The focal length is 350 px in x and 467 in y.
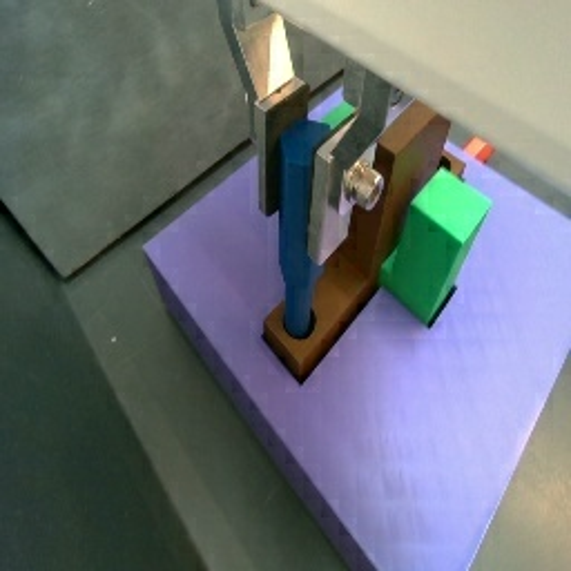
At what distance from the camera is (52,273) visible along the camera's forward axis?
29.6 centimetres

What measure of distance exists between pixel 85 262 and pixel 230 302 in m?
0.163

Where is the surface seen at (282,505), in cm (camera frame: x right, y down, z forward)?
(0.2, 10.1, 21.5)

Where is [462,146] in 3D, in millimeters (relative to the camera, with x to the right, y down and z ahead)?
(198, -114, 372)

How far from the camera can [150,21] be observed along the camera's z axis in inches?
12.55

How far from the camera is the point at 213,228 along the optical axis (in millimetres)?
249

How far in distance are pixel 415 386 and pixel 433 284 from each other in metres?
0.043

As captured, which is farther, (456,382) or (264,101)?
(456,382)

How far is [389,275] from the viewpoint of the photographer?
0.703 ft

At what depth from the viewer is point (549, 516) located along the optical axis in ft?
0.690

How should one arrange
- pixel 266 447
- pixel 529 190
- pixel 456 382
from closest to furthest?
pixel 456 382 → pixel 266 447 → pixel 529 190

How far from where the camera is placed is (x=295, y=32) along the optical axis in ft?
1.285

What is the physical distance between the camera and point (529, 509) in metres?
0.212

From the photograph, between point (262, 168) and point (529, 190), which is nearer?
point (262, 168)

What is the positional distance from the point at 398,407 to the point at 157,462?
0.509 feet

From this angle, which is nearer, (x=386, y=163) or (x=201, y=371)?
(x=386, y=163)

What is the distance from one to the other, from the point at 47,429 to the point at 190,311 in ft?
0.283

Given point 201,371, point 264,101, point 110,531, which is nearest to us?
point 264,101

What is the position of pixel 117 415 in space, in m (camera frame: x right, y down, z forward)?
(-0.108, 0.064, 0.233)

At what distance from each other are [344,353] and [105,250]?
23.1 centimetres

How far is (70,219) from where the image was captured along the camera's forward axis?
0.295 m

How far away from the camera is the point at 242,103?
0.367 meters

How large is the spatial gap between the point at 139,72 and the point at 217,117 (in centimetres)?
7.7
